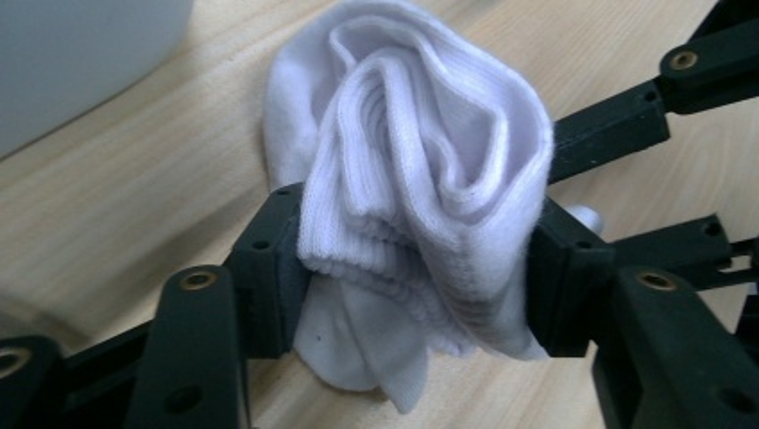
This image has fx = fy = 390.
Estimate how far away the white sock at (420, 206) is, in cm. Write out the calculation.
Real size ≈ 5.0 cm
Opposite edges: (303, 206), (541, 206)
Size in the image = 541 - 303 = 238 px
Distance from the camera = focal length · real size / size in the image = 390 · 5.0 / 238 = 8.2 cm
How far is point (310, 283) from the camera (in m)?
0.091
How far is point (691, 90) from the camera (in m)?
0.104
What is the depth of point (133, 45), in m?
0.083
